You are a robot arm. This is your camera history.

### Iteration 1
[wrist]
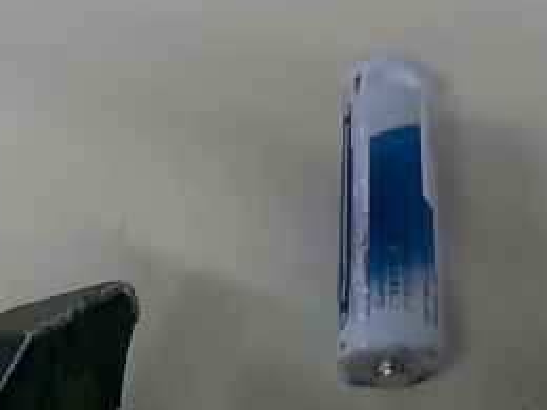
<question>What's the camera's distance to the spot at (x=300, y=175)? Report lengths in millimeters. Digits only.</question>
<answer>127</answer>
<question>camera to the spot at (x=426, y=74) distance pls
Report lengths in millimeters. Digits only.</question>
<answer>136</answer>
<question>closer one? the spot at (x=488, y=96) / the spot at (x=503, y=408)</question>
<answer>spot at (x=503, y=408)</answer>

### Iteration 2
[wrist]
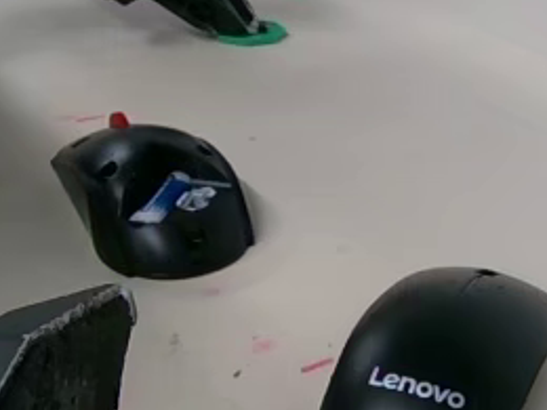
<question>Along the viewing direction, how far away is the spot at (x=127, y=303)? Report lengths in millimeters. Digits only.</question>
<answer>103</answer>
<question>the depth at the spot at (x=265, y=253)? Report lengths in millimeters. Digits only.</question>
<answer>315</answer>

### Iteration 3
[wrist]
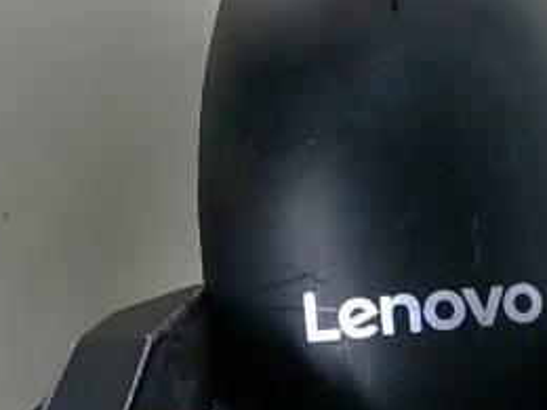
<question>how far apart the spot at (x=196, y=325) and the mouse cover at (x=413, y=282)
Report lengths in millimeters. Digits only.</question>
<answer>24</answer>

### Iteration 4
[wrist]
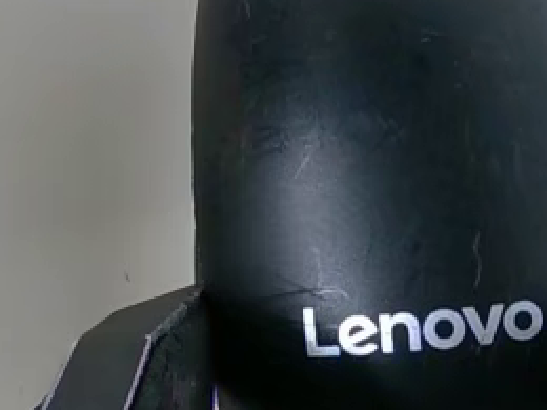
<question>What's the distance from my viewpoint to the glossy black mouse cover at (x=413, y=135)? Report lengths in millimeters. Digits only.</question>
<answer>91</answer>
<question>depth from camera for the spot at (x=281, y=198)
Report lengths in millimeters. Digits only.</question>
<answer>93</answer>
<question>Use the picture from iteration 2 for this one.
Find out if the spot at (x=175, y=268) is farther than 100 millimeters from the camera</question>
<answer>Yes</answer>
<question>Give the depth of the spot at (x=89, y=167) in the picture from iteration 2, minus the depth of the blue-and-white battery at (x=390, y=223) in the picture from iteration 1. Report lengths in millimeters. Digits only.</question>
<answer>215</answer>
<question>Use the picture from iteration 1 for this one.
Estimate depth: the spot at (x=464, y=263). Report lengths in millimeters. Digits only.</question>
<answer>116</answer>
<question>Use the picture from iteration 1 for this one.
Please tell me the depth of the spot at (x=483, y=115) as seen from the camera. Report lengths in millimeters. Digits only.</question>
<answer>130</answer>
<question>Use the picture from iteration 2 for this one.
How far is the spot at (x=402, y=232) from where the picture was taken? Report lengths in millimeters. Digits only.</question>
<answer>327</answer>
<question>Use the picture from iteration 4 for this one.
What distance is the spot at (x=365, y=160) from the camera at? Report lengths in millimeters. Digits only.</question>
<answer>91</answer>
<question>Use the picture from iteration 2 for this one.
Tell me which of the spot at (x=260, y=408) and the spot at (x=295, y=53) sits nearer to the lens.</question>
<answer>spot at (x=260, y=408)</answer>
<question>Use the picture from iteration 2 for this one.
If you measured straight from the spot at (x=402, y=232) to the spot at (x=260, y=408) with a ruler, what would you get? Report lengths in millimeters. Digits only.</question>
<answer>114</answer>
